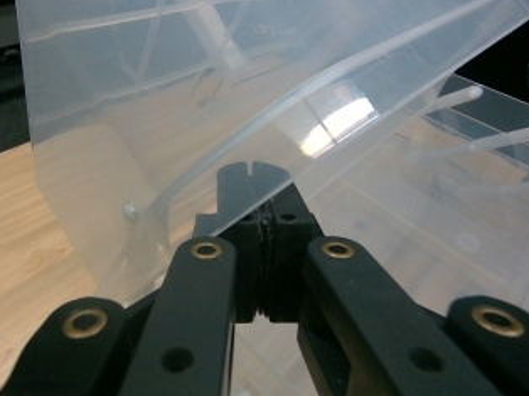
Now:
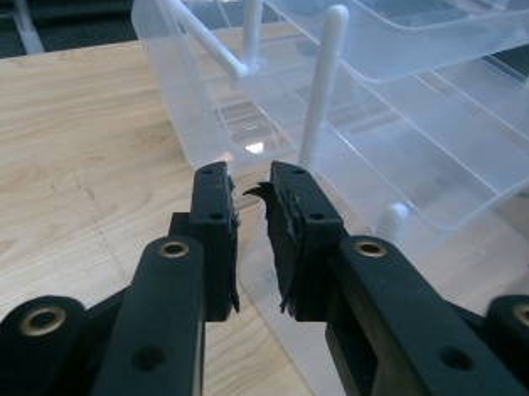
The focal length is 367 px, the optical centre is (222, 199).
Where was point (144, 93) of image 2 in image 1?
[39, 202]
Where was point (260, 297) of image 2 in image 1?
out of view
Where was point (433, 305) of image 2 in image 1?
on the gripper
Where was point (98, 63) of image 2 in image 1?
out of view
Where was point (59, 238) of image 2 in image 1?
out of view
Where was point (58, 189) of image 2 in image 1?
out of view
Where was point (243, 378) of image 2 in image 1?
out of view
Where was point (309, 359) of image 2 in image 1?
out of view
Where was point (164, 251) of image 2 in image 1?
on the gripper
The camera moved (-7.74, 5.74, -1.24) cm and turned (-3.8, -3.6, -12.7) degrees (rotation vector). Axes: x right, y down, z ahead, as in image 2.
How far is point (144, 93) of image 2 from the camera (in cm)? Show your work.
Same point in image 1: (39, 202)
Lens distortion: small
Corrected for the turn = (39, 202) rotated by (3.8, 3.6, 12.7) degrees = (72, 141)
Disparity in x = 72 - 144 = -72 px
Pixels from centre = 72 - 222 = -150 px
Depth = (focal length * move right - pixels from centre * move ahead) / disparity = (367 * (-7.74) - (-150) * (-1.24)) / (-72) = (-2840.58 - 186) / (-72) = -3026.58 / (-72) = 42.0 cm
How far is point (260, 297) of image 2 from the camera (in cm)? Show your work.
Same point in image 1: out of view, so can't triangulate
Depth ~ 28.7 cm
